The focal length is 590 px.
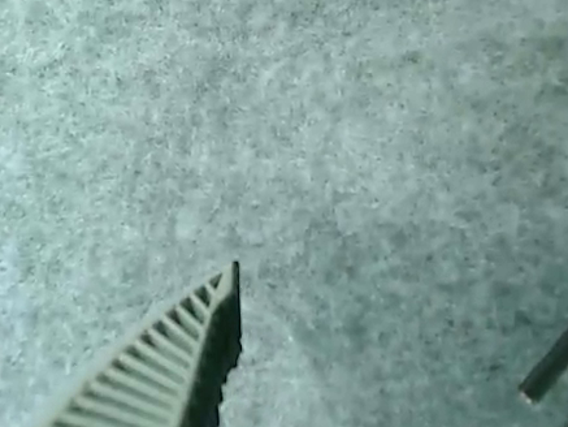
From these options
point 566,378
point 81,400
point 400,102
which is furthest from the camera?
point 400,102

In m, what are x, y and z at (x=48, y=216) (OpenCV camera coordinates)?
(-0.071, 0.001, 0.181)

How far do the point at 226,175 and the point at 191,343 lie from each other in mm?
82

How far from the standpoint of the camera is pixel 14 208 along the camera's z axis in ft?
0.602

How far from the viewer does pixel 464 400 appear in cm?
15.1

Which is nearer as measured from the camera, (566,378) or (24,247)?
(566,378)

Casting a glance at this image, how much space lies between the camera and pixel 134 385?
90 millimetres

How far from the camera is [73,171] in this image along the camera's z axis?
0.182 metres

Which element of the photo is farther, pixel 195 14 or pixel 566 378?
pixel 195 14

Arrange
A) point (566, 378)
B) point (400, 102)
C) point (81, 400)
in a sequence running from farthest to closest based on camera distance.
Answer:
point (400, 102) > point (566, 378) > point (81, 400)

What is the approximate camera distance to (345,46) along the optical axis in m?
0.176

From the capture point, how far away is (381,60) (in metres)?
0.173

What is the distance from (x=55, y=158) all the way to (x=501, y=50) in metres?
0.139

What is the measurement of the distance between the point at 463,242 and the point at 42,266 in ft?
0.400

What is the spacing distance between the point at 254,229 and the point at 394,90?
58mm

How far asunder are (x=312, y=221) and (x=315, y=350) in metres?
0.035

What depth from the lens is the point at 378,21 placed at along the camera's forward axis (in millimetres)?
176

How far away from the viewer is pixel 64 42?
19.3 cm

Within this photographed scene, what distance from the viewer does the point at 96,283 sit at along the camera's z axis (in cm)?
17.4

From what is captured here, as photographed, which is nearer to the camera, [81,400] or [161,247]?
[81,400]

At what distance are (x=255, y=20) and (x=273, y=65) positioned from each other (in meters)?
0.017

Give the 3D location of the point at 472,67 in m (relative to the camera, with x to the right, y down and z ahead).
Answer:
(0.055, -0.043, 0.168)

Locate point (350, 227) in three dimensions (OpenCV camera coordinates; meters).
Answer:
(0.019, 0.004, 0.165)
